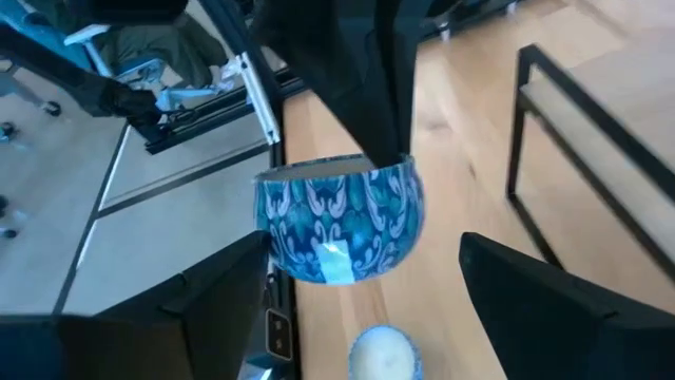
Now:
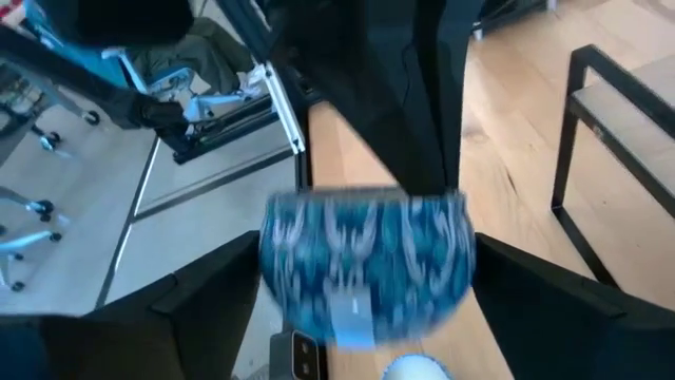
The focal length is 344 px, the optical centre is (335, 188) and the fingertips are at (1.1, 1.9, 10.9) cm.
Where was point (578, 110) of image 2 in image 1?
[525, 102]
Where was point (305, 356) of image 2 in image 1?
[278, 332]
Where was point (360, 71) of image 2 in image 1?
[330, 52]
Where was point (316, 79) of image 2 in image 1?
[293, 60]
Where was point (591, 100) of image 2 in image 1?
[536, 94]
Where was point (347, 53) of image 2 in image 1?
[321, 36]
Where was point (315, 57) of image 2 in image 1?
[294, 39]
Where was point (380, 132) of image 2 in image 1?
[346, 106]
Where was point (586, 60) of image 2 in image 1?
[531, 58]
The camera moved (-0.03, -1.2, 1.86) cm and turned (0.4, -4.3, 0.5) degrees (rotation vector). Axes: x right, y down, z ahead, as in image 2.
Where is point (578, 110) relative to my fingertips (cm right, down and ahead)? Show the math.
Same point in image 1: (525, 102)
Lens distortion: small
Corrected for the turn = (525, 102) rotated by (-0.4, 4.3, -0.5) degrees = (559, 99)
Parallax in x = 559 - 578 = -19 px
Pixels from centre = 559 - 335 = 224 px
Depth = (focal length · move right - pixels from centre · move ahead) / parallax = (344 · (-0.03) - 224 · 1.86) / (-19) = (-10.32 - 416.64) / (-19) = -426.96 / (-19) = 22.5 cm
Right of the camera ≈ 16.1 cm
Down from the camera ≈ -5.2 cm
Offset = (right, down, depth) - fingertips = (16.1, -5.2, 22.5) - (1.1, 1.9, 10.9) = (15.0, -7.1, 11.6) cm
Is that point where the fingertips would close? no
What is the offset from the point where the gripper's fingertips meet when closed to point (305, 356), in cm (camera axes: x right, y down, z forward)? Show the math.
Same point in image 1: (278, 332)
Lens distortion: small
Corrected for the turn = (278, 332) rotated by (-0.4, 4.3, -0.5) degrees = (305, 334)
Parallax in y = 334 - 356 = -22 px
Pixels from centre = 334 - 188 = 146 px
Depth = (focal length · move down - pixels from centre · move ahead) / parallax = (344 · (-1.2) - 146 · 1.86) / (-22) = (-412.8 - 271.56) / (-22) = -684.36 / (-22) = 31.1 cm
Right of the camera = (x - centre x) · depth / focal length = (305 - 335) · 31.1 / 344 = -2.7 cm
Down from the camera = (y - centre y) · depth / focal length = (356 - 188) · 31.1 / 344 = 15.2 cm
Offset = (right, down, depth) - fingertips = (-2.7, 15.2, 31.1) - (1.1, 1.9, 10.9) = (-3.8, 13.3, 20.2) cm
Is that point where the fingertips would close? no
